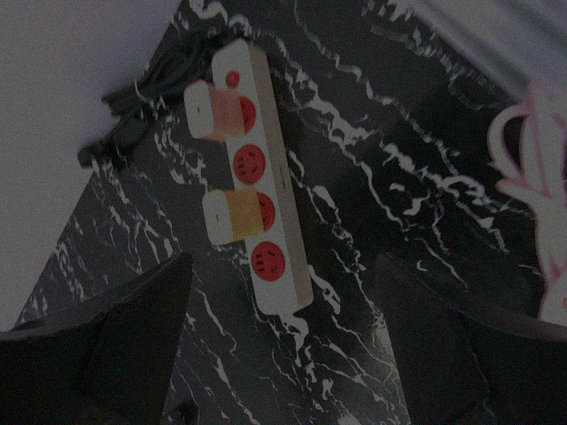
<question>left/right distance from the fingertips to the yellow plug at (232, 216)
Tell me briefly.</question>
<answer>41 mm to the left, more or less.</answer>
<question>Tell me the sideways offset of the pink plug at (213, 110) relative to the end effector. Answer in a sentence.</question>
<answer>My estimate is 57 mm to the left.</answer>
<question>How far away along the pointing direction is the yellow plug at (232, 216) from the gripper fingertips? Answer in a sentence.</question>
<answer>It's 97 mm.</answer>
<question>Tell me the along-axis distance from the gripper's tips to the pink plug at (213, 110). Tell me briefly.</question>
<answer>162 mm in the pointing direction.</answer>
